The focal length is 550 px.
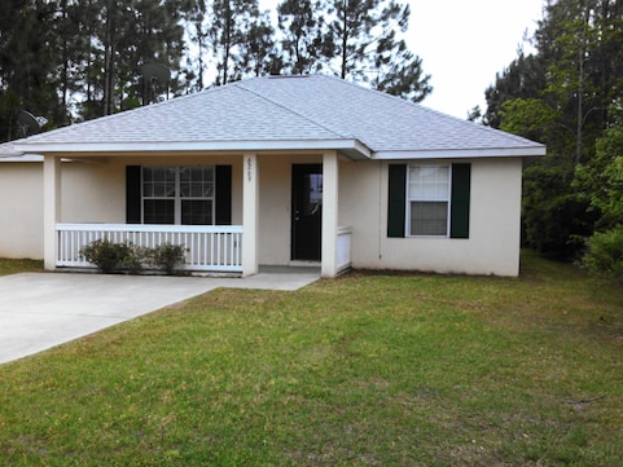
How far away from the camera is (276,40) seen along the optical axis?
80.8 feet

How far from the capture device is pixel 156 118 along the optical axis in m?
11.1

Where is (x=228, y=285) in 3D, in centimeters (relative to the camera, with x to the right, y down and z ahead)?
(-141, 88, 920)

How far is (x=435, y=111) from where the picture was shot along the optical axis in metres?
12.5

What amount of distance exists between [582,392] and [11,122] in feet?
66.9

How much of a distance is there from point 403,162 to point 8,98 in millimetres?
15130

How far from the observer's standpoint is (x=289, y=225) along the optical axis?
39.2ft

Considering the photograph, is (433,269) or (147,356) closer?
(147,356)

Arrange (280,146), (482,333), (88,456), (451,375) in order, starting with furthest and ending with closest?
(280,146) → (482,333) → (451,375) → (88,456)

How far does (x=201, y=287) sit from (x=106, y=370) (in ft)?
15.1

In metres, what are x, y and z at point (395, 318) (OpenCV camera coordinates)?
(1.02, 1.04, 6.65)

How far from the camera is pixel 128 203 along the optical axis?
12179 mm

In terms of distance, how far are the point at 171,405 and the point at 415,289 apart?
6060 mm

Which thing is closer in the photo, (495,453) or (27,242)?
(495,453)

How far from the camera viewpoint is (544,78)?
25901mm

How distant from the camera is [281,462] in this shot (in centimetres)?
296

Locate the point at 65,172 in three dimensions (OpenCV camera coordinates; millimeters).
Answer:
(-5725, -1417, 12522)

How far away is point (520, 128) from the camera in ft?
75.2

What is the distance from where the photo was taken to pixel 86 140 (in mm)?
10197

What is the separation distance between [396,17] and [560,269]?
14198mm

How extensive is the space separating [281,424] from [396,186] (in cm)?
854

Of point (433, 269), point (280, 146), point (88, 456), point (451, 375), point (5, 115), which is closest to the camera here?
point (88, 456)

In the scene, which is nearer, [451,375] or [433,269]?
[451,375]
